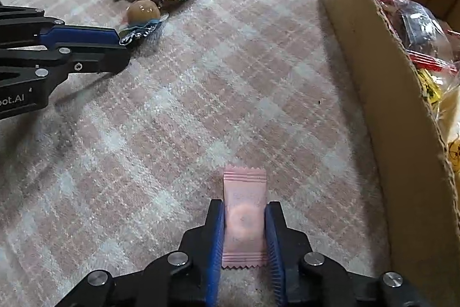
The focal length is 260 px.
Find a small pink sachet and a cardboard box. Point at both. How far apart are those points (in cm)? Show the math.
Small pink sachet: pixel (243, 189), depth ~ 12.8 cm
Cardboard box: pixel (401, 137), depth ~ 10.1 cm
Gap in the image plane ~ 7.5 cm
Depth gap = 12.8 - 10.1 = 2.7 cm
Straight-line distance = sqrt(gap in the image plane**2 + depth gap**2) = sqrt(7.5**2 + 2.7**2) = 8.0 cm
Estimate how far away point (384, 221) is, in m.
0.124
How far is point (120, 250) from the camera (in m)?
0.113
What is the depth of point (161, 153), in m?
0.135
